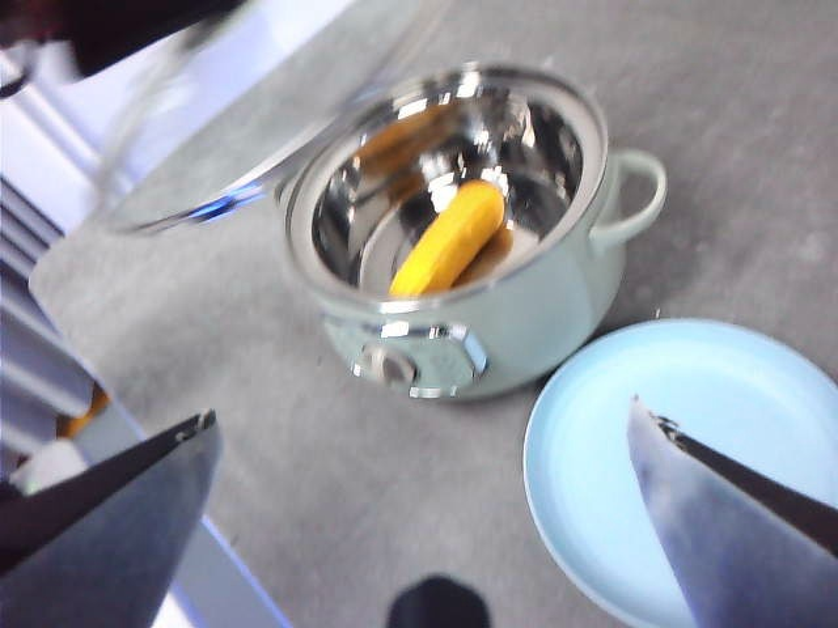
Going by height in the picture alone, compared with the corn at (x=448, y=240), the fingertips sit lower.
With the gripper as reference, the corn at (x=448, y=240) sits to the right.
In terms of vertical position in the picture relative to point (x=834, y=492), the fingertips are further up.
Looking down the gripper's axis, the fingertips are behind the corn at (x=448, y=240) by 12.5 inches.
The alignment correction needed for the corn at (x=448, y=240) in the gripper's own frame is 0.6 inches right and 1.5 inches down.
